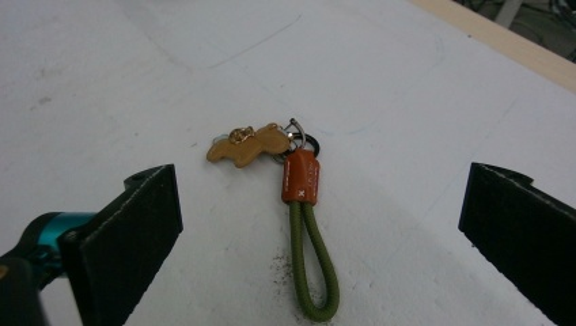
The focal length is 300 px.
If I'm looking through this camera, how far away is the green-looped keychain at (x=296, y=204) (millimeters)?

Depth: 184 mm.

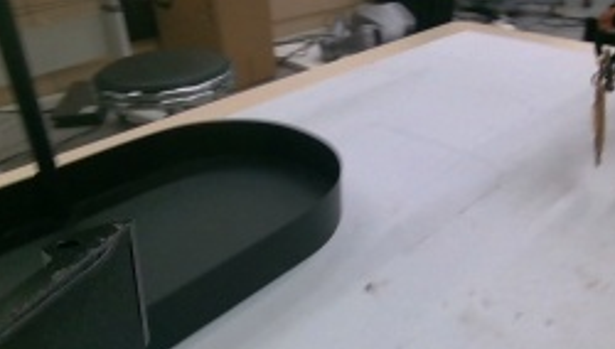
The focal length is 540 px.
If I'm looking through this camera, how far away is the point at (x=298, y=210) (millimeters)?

Depth: 344 mm.

